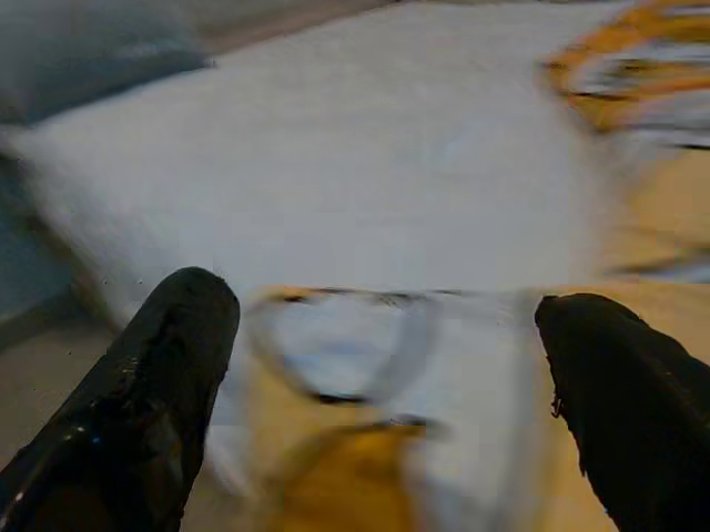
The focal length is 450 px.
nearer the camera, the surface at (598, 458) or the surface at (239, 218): surface at (598, 458)
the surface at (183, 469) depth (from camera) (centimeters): 7.0
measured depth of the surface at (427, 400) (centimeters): 24.4
